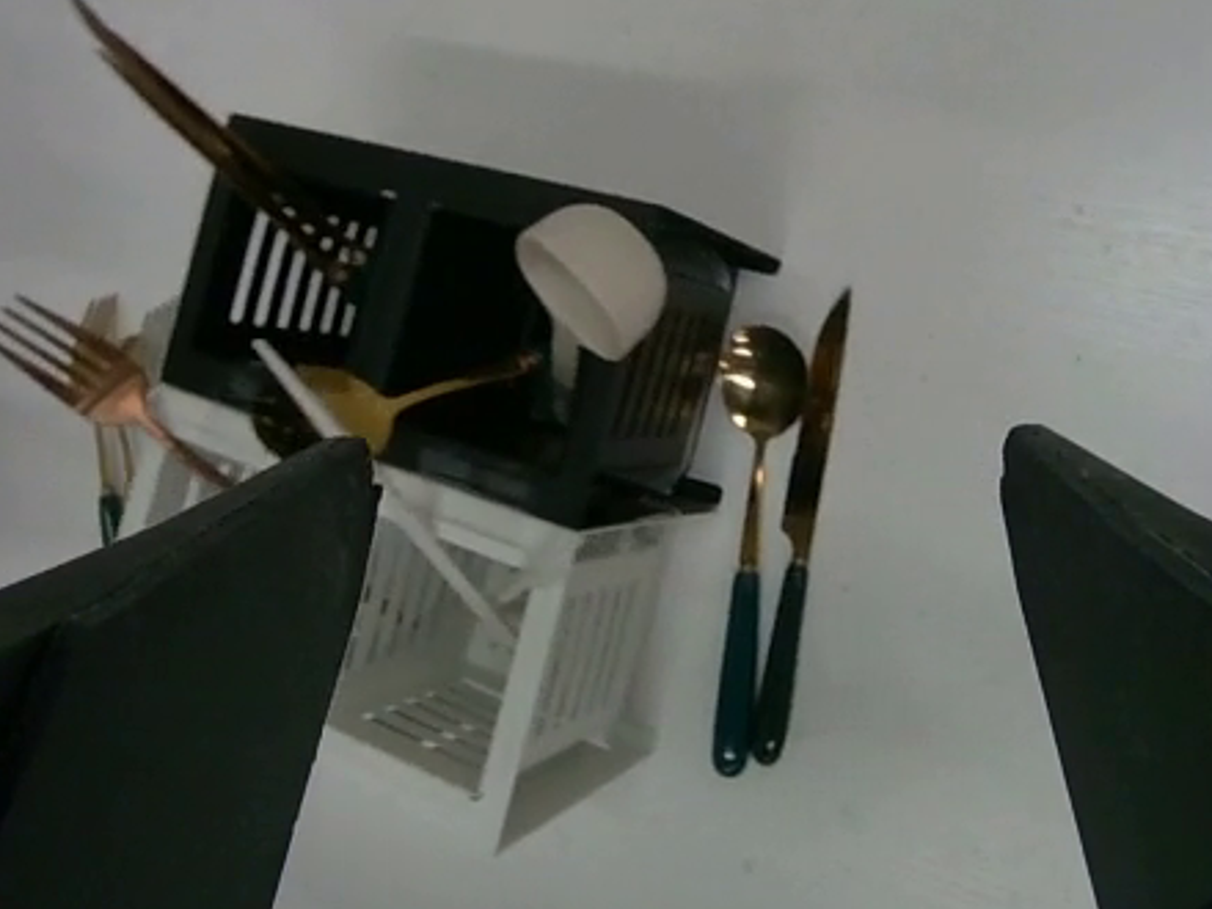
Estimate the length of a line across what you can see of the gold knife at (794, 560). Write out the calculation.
True size ≈ 18.8 cm
Edge pixels: (764, 764), (832, 306)
Size in pixels = √((832 − 764)² + (764 − 306)²) = 463 px
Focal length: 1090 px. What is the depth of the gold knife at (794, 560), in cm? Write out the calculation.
Distance = focal length × true size ÷ size in pixels = 1090 × 18.8 ÷ 463 = 44.3 cm
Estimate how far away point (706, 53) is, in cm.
48.6
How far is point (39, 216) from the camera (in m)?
0.626
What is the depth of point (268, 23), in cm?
57.9
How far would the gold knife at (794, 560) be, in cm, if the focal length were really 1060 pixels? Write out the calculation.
Distance = focal length × true size ÷ size in pixels = 1060 × 18.8 ÷ 463 = 43.0 cm
